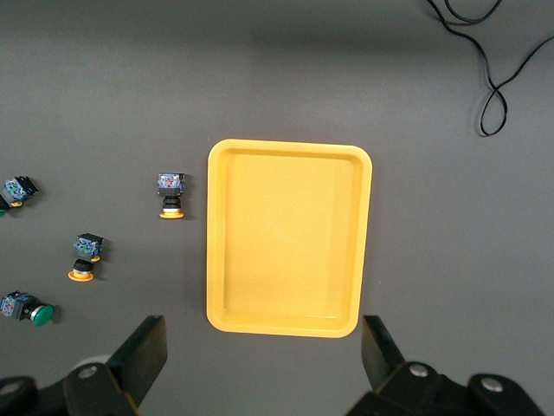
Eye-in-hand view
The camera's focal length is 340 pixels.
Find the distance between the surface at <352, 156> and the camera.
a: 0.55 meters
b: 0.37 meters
a
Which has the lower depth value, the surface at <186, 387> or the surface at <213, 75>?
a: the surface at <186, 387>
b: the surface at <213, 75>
b
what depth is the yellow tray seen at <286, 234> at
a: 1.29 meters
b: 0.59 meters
b
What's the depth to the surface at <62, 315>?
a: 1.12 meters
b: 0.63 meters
b
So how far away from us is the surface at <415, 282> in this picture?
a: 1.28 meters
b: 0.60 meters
b
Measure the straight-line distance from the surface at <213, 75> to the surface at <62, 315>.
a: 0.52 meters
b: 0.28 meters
a
